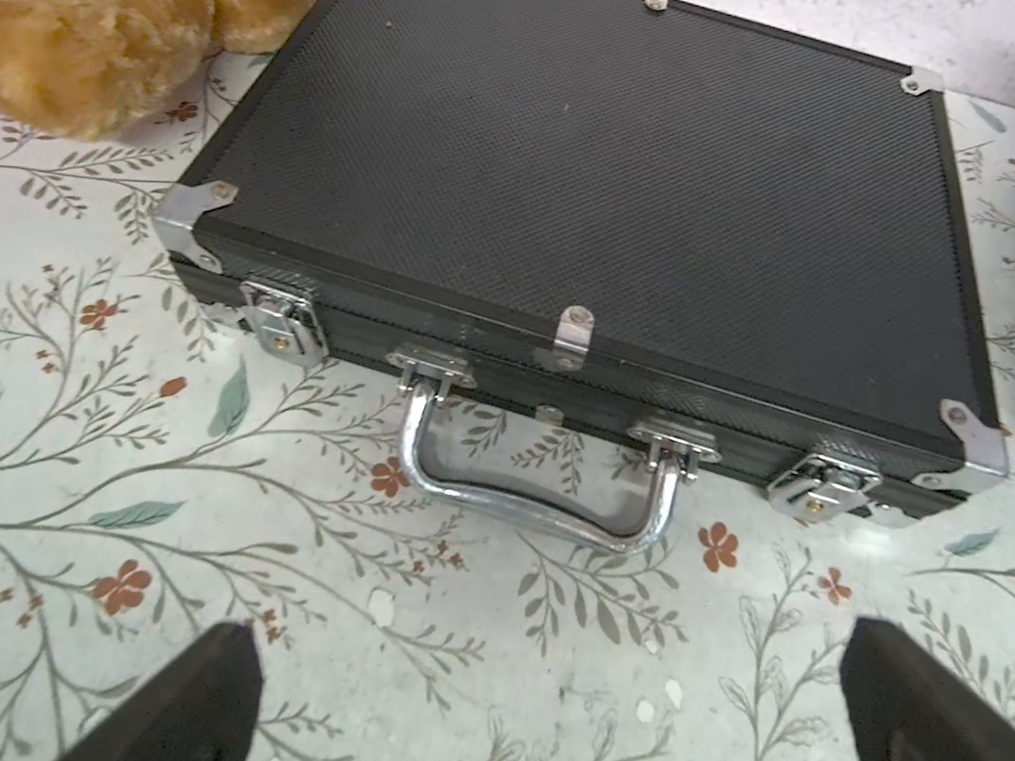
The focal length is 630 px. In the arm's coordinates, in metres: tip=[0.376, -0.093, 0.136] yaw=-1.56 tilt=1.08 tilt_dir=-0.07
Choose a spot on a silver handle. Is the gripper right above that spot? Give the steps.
Silver handle: at (532, 507)
Spot straight below the gripper: (512, 709)
Gap right in the image ≈ 0.004 m
Gap up in the image ≈ 0.058 m
Image right, in the arm's axes = (cos(yaw), sin(yaw)) = (cos(-1.56), sin(-1.56)) = (0.011, -1.000)
Image up, in the arm's axes = (-sin(yaw), cos(yaw)) = (1.000, 0.011)
Move = gap right × image right + gap up × image up = 0.004 × (0.011, -1.000) + 0.058 × (1.000, 0.011) = (0.058, -0.003) m
Goal = tip + move = (0.376, -0.093) + (0.058, -0.003) = (0.434, -0.096) m
Distance to move = √(0.058² + (-0.003)²) = 0.058 m
Lined up (within 0.02 m)? 0.058 ≥ 0.02, so no
